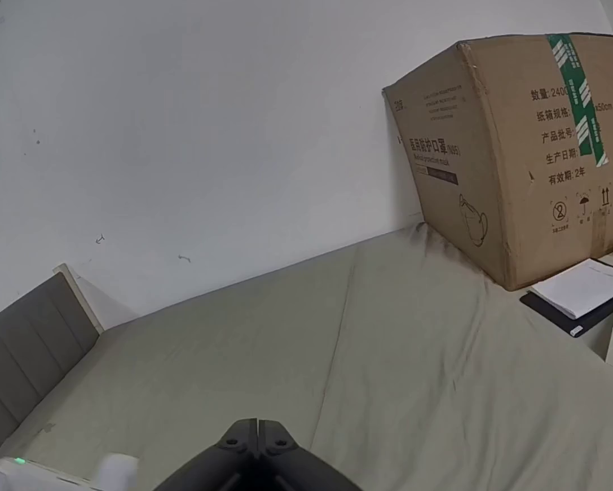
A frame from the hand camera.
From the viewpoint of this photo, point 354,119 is 108 centimetres away.
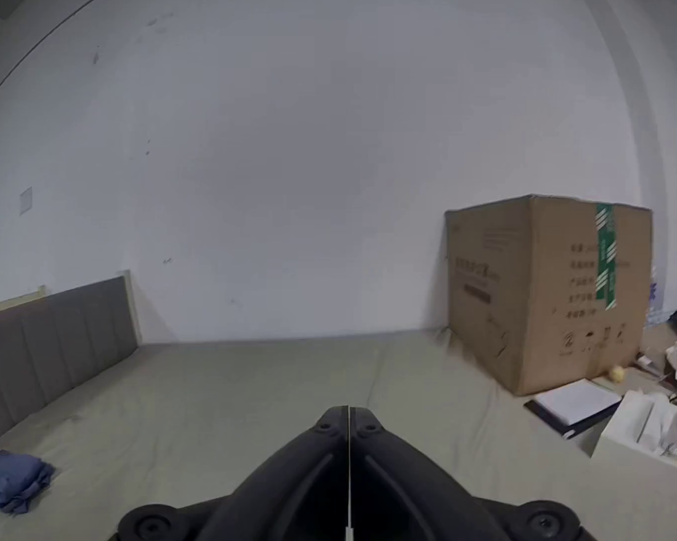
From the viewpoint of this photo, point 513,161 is 108 centimetres away.
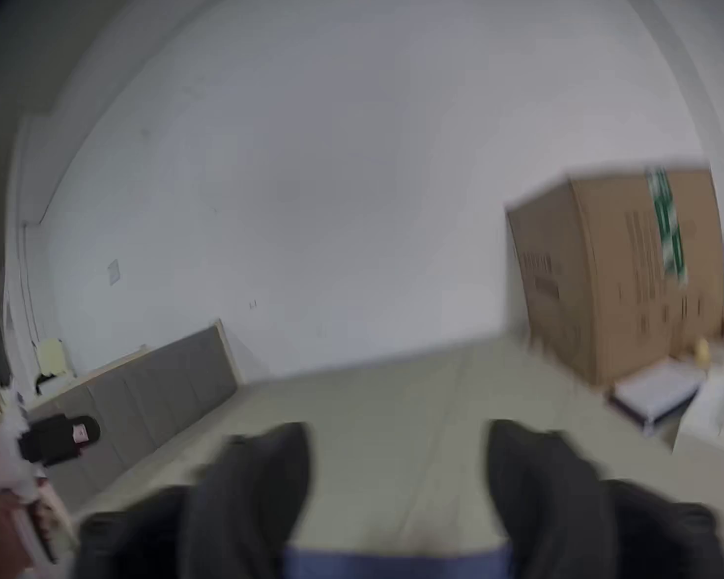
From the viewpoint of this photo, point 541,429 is 48 centimetres away.
